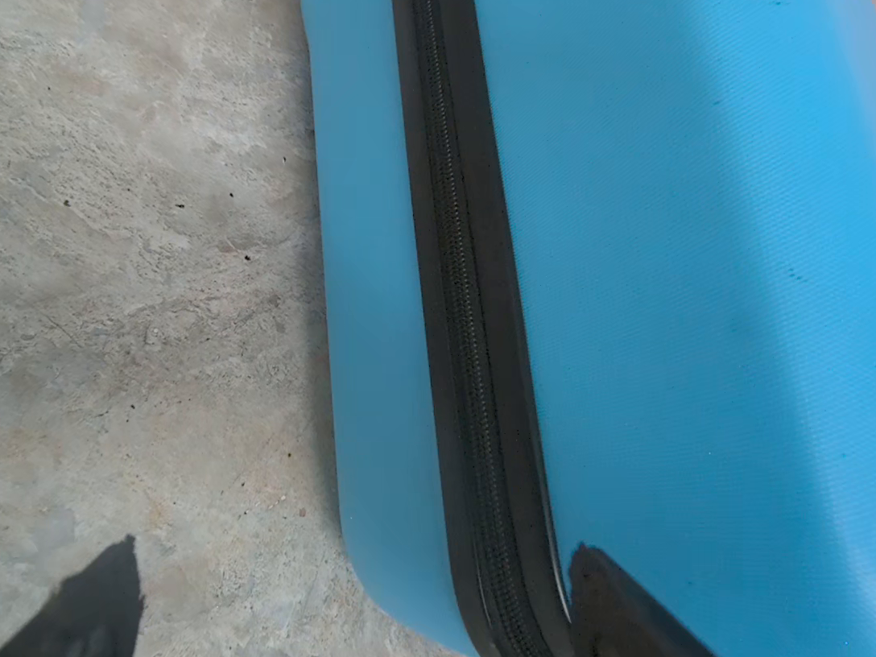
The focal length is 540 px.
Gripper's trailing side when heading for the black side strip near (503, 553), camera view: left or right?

left

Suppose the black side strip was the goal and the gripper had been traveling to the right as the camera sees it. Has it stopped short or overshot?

stopped short

